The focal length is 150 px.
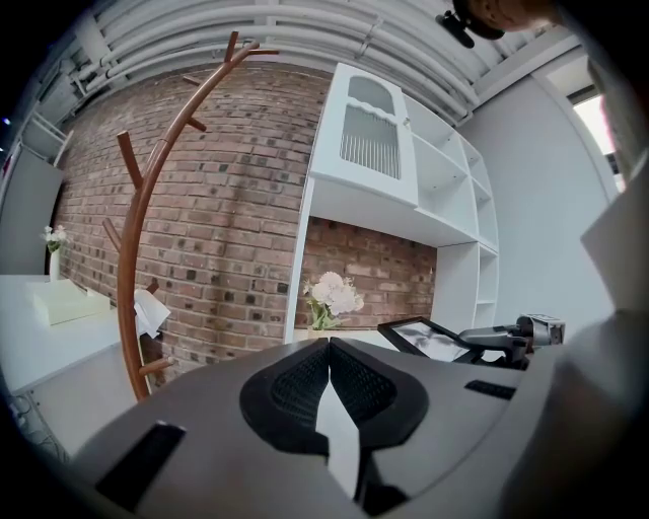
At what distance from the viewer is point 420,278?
770 millimetres

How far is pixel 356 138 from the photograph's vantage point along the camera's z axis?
1.146ft

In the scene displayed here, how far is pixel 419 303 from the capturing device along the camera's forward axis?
76.1 cm

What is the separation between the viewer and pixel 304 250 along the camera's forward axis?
2.029 ft

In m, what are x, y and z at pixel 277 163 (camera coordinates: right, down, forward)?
(-0.217, -0.433, 0.604)

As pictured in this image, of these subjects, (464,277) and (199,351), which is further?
(464,277)

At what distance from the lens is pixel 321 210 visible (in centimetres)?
50.3

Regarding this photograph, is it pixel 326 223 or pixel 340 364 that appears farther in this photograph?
pixel 326 223

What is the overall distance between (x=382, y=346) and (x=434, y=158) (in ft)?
2.743

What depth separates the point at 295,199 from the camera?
0.618 meters

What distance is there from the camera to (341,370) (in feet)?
0.290

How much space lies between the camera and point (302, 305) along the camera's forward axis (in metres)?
0.605

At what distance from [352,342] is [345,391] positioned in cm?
3.5

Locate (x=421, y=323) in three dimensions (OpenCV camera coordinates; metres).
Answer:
(0.196, 0.131, 0.271)

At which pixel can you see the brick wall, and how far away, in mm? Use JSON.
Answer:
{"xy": [233, 193], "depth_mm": 553}

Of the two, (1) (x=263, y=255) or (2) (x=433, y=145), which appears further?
(2) (x=433, y=145)

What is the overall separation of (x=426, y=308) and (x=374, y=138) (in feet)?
2.877

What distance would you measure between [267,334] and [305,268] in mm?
312
